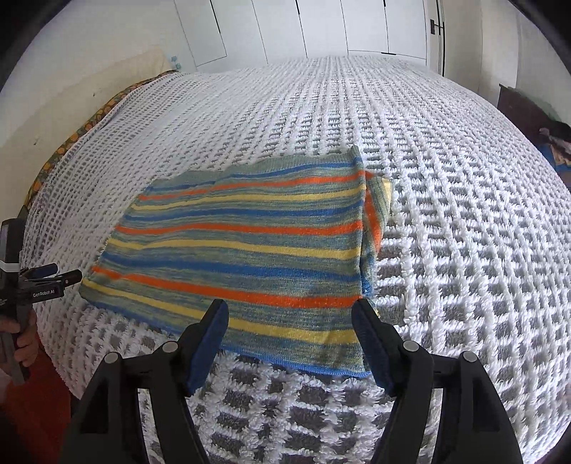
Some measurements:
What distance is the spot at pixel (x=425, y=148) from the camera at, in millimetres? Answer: 281
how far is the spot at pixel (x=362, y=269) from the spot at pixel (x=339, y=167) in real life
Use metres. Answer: 0.150
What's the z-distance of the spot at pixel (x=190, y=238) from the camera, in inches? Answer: 9.6
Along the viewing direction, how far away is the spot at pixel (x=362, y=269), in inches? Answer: 7.1
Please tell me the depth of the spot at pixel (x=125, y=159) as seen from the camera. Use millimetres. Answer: 532
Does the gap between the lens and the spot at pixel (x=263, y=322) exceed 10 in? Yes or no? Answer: No
